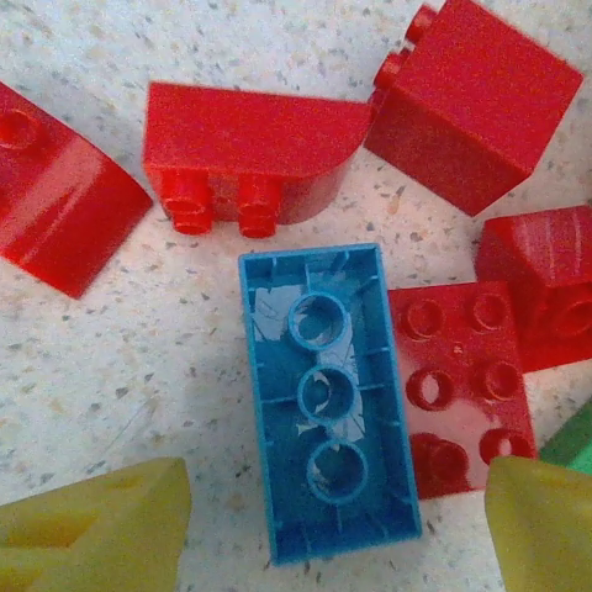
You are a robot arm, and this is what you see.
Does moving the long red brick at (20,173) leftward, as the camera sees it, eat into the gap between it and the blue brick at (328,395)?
no
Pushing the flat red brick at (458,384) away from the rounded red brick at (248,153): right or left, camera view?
right
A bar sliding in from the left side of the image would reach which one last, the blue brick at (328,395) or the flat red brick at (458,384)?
the flat red brick
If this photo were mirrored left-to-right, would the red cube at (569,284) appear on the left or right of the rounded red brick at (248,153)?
left
